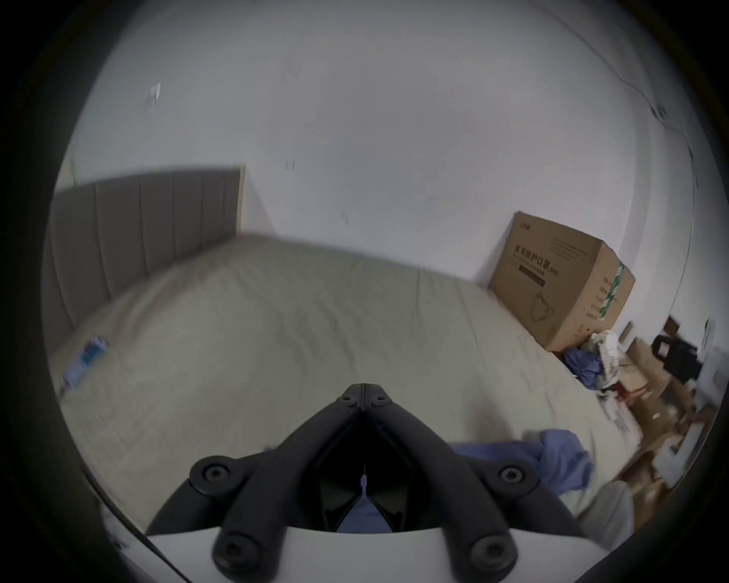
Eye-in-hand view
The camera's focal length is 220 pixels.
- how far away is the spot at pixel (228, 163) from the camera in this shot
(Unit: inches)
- 35.2 in
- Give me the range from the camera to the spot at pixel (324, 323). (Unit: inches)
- 20.5 in
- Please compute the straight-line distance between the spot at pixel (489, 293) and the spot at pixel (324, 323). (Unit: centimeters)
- 97.5 cm
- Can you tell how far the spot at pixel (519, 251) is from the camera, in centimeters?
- 94.8 cm
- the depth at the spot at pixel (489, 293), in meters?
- 1.081 m
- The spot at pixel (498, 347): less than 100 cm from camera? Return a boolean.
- true
